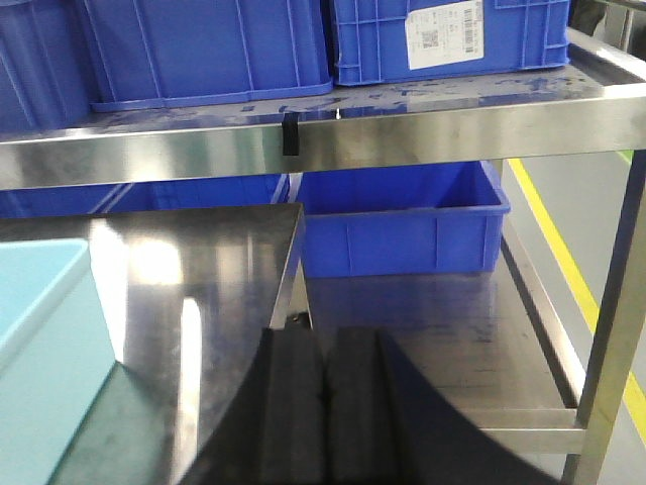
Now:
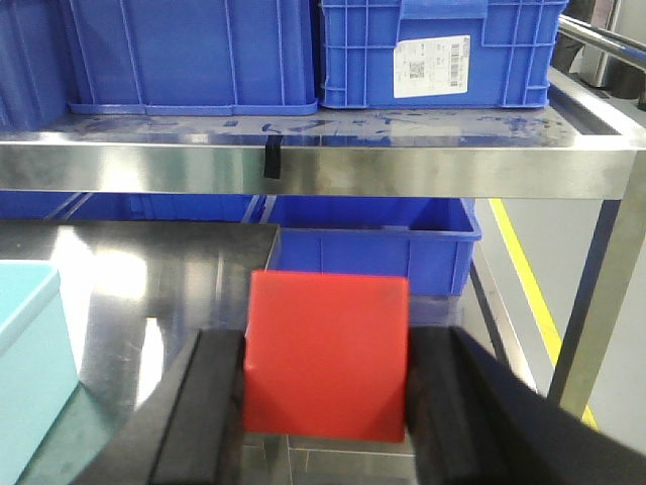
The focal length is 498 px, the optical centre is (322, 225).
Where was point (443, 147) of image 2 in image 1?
[462, 108]
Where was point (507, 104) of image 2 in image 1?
[525, 66]
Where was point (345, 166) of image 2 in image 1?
[363, 136]
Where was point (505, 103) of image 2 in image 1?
[523, 65]
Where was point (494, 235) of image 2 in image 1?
[524, 213]
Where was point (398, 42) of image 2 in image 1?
[409, 13]
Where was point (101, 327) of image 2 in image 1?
[136, 308]
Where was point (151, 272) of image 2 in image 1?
[182, 255]
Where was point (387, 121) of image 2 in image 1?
[403, 93]
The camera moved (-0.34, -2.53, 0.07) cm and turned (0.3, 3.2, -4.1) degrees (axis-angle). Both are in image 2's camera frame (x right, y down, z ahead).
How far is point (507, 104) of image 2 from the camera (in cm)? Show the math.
Match in image 1: (525, 66)
Lens distortion: small
Without the rotation = (525, 66) rotated by (-0.3, -3.2, 4.1) degrees = (503, 86)
Shift in y = 86 - 104 = -18 px
Pixels from centre = 86 - 225 = -139 px
Depth = (focal length * move down - pixels from centre * move ahead) / shift = (498 * (-2.53) - (-139) * 0.07) / (-18) = (-1259.94 - (-9.73)) / (-18) = -1250.21 / (-18) = 69.5 cm
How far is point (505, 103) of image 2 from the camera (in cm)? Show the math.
Match in image 1: (523, 65)
Lens distortion: small
Without the rotation = (523, 65) rotated by (-0.3, -3.2, 4.1) degrees = (502, 85)
Shift in y = 85 - 103 = -18 px
Pixels from centre = 85 - 225 = -140 px
Depth = (focal length * move down - pixels from centre * move ahead) / shift = (498 * (-2.53) - (-140) * 0.07) / (-18) = (-1259.94 - (-9.8)) / (-18) = -1250.14 / (-18) = 69.5 cm
